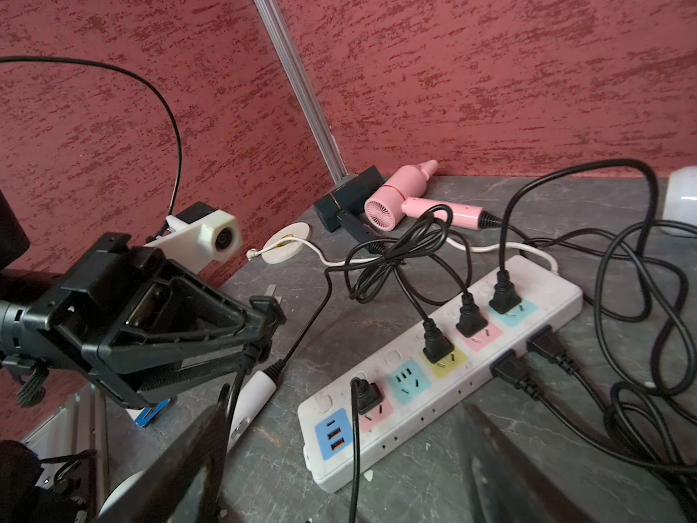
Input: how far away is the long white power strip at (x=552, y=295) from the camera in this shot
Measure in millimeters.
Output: 296 millimeters
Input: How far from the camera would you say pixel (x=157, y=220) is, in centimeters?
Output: 60.4 centimeters
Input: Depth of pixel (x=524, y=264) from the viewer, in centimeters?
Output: 33.5 centimeters
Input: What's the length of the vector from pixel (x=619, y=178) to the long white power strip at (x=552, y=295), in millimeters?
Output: 271 millimeters
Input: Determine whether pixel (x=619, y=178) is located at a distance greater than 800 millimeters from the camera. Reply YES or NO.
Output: NO
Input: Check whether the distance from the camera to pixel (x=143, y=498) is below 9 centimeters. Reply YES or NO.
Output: YES
